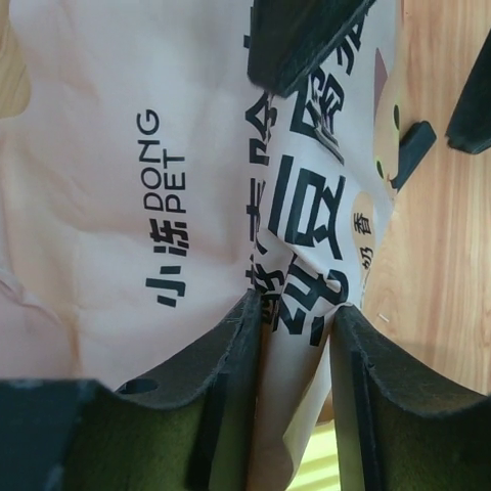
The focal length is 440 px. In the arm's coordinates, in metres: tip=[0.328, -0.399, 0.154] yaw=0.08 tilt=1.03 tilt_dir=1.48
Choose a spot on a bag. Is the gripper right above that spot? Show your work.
Bag: pixel (163, 193)
Where the gripper would land: (295, 301)
Gap right in the picture ≈ -0.043 m
Gap up in the picture ≈ 0.034 m
Picture right, in the arm's axes = (cos(yaw), sin(yaw)) = (cos(0.08), sin(0.08)) = (0.997, 0.080)
Picture up, in the arm's axes = (-sin(yaw), cos(yaw)) = (-0.080, 0.997)
Move = gap right × picture right + gap up × picture up = -0.043 × (0.997, 0.080) + 0.034 × (-0.080, 0.997) = (-0.046, 0.030) m
Goal = tip + move = (0.328, -0.399) + (-0.046, 0.030) = (0.282, -0.369) m
Distance to move = √((-0.046)² + 0.030²) = 0.055 m
Lined up (within 0.02 m)? 0.055 ≥ 0.02, so no
